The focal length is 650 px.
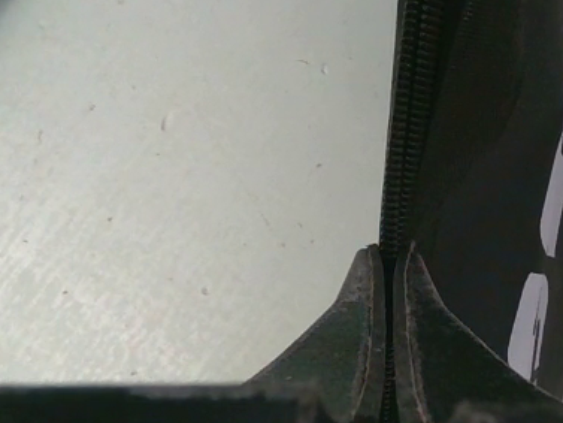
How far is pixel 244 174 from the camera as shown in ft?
0.850

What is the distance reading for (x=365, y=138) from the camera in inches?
10.10

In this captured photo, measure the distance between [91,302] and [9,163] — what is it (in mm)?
60

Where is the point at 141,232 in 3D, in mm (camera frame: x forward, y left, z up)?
(263, 53, -8)

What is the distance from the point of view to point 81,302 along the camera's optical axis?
10.55 inches

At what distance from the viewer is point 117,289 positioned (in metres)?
0.267

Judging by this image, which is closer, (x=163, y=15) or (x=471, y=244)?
(x=471, y=244)

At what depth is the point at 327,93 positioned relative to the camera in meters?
0.254

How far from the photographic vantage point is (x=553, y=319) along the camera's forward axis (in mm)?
264

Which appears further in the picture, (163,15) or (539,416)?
(163,15)

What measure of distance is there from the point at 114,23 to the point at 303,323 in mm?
137

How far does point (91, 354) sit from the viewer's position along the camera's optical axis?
0.890 ft

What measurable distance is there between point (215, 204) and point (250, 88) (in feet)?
0.154

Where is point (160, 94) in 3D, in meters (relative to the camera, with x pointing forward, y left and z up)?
(0.254, 0.044, 0.044)

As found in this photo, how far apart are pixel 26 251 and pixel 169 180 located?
60 mm

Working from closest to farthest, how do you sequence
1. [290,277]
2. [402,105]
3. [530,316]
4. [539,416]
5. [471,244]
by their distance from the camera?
[539,416] < [402,105] < [471,244] < [530,316] < [290,277]

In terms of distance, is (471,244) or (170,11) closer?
(471,244)

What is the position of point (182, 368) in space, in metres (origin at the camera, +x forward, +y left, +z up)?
(0.272, 0.038, -0.063)

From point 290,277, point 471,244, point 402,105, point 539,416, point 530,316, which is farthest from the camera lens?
point 290,277

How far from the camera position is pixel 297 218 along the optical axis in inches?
10.31

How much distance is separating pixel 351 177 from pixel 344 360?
0.178 meters

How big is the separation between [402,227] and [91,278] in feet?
0.549

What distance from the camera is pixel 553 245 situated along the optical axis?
0.250 m
